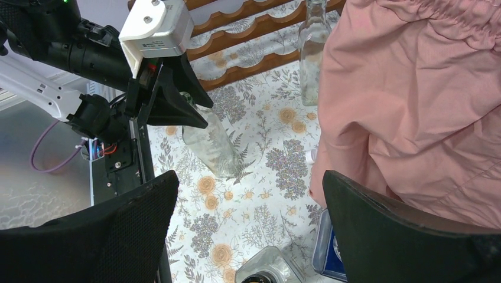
1. Seen from the wrist camera, if the arm fetches the small white cap located at [308, 152] and brings it back to the gripper's starting point, is the trip out a move to the left?
(a) yes (b) no
(b)
2. Relative to the small white cap located at [308, 152], which way, left or right in the camera view, is the gripper's sideways misalignment?
(a) right (b) left
(b)
